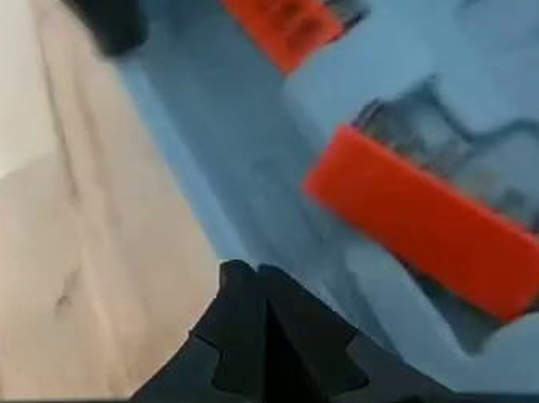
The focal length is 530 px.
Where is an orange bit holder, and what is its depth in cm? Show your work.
Position in the image: (459, 242)
Edges: (409, 264), (455, 188)
Apparent size = sqrt((455 - 409)^2 + (264 - 188)^2) = 89 px
Actual size: about 1.8 cm
Depth = focal length * actual size / apparent size = 530 * 1.8 / 89 = 10.7 cm
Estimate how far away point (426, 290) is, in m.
0.108
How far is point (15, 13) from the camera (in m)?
0.204
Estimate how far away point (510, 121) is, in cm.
10.8
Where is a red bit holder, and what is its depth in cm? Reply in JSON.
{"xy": [289, 23], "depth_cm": 13.0}
